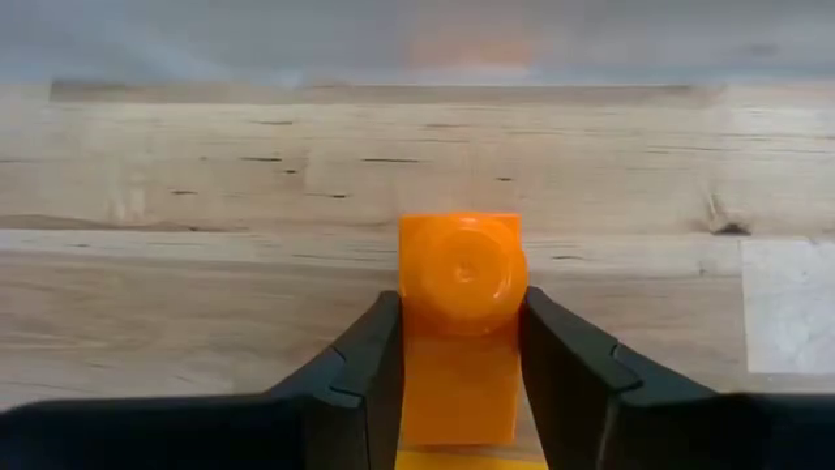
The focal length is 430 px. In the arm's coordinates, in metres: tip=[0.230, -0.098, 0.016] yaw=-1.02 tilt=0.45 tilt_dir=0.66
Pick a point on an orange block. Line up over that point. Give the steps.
Orange block: at (459, 282)
Spot straight below the gripper: (465, 307)
Gap right in the image ≈ -0.002 m
Gap up in the image ≈ 0.006 m
Image right, in the arm's axes = (cos(yaw), sin(yaw)) = (cos(-1.02), sin(-1.02)) = (0.523, -0.852)
Image up, in the arm's axes = (-sin(yaw), cos(yaw)) = (0.852, 0.523)
Move = gap right * image right + gap up * image up = -0.002 * (0.523, -0.852) + 0.006 * (0.852, 0.523) = (0.004, 0.005) m
New position = tip + move = (0.230, -0.098) + (0.004, 0.005) = (0.234, -0.093) m
Distance to move = sqrt(0.004^2 + 0.005^2) = 0.006 m
Already lined up (within 0.02 m)? 0.006 < 0.02, so yes
